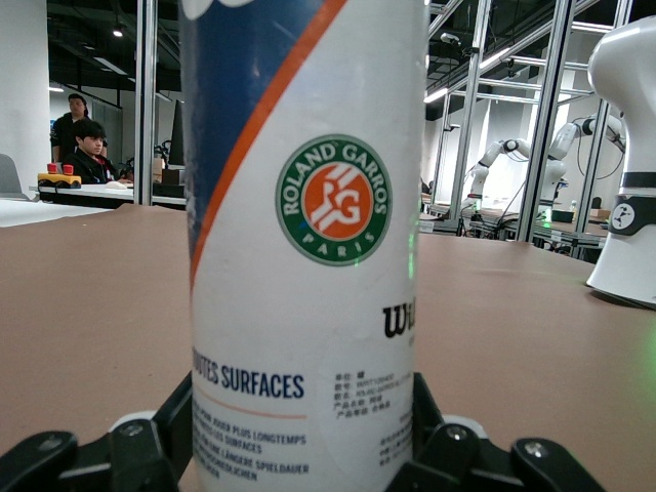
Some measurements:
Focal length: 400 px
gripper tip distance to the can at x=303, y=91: 12.2 cm.
